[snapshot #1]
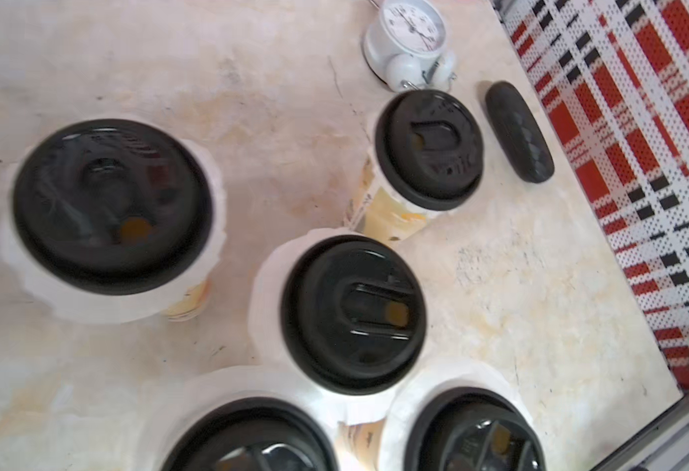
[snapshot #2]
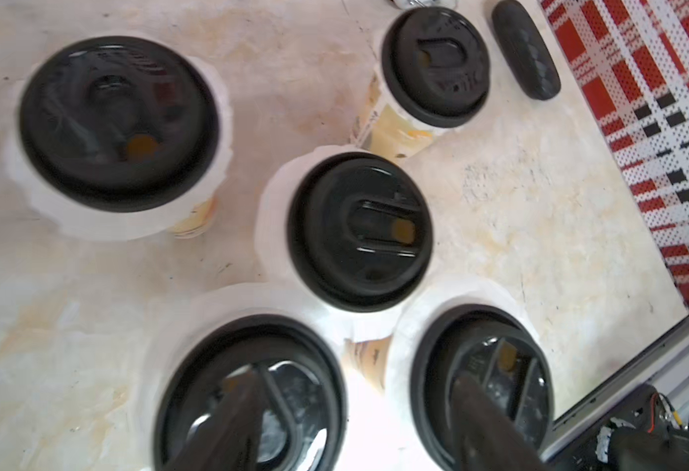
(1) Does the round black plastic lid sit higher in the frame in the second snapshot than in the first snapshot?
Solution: yes
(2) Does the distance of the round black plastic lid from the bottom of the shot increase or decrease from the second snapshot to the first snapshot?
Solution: decrease
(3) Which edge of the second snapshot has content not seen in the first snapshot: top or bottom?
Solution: bottom
